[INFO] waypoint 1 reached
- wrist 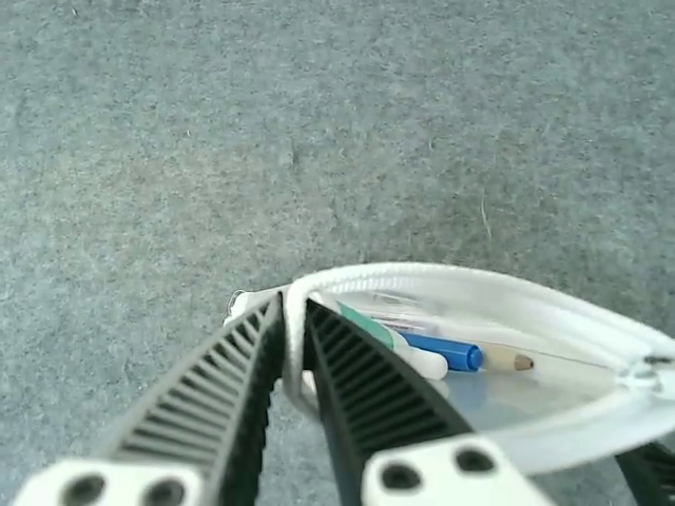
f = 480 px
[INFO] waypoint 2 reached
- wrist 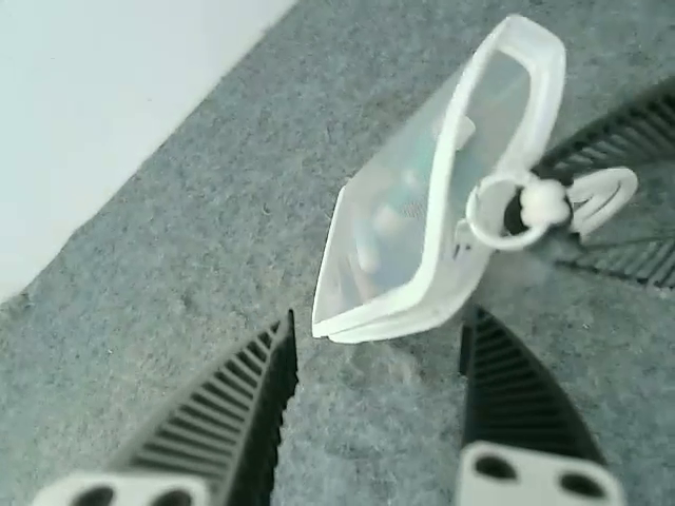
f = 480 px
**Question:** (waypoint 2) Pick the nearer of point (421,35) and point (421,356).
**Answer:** point (421,356)

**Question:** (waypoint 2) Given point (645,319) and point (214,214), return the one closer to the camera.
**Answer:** point (645,319)

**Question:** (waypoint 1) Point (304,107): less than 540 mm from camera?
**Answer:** yep

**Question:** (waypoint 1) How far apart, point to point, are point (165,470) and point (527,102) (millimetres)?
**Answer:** 401 mm

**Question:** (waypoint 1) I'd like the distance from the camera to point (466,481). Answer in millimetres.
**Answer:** 70 mm

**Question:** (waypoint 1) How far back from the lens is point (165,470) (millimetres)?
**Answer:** 76 mm

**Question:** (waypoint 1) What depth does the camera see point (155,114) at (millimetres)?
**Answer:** 401 mm

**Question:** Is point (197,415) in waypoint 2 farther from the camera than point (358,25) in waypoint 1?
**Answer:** nope

